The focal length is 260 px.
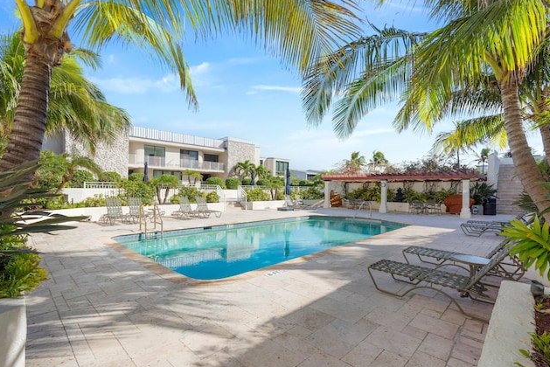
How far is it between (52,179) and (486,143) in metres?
20.9

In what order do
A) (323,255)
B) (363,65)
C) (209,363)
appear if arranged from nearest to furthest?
(209,363) → (363,65) → (323,255)

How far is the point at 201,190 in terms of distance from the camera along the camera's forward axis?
1807cm

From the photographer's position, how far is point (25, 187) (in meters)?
1.72

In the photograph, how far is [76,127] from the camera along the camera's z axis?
8.40 meters

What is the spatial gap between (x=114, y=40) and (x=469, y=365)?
622 centimetres

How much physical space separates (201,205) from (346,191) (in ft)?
38.8

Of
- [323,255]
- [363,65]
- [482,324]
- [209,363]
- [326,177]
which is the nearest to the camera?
[209,363]

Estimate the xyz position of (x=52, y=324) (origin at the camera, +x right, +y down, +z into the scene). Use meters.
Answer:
(-2.61, 1.66, 3.10)

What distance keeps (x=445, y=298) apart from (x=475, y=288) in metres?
0.56

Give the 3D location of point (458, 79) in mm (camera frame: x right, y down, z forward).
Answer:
(2119, -1205, 3043)

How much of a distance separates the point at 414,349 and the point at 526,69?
463 centimetres

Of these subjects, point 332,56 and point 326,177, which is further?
point 326,177

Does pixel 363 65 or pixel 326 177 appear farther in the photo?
pixel 326 177

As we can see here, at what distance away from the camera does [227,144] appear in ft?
109

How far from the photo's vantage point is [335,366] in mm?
2392

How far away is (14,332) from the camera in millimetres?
1872

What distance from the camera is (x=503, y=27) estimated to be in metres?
2.31

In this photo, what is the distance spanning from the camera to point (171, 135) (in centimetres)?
2937

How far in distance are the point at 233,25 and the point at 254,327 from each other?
3258 mm

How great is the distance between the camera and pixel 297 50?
2.70m

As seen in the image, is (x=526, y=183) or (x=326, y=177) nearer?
(x=526, y=183)

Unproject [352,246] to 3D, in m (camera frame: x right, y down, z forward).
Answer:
(2.13, 1.74, 7.23)
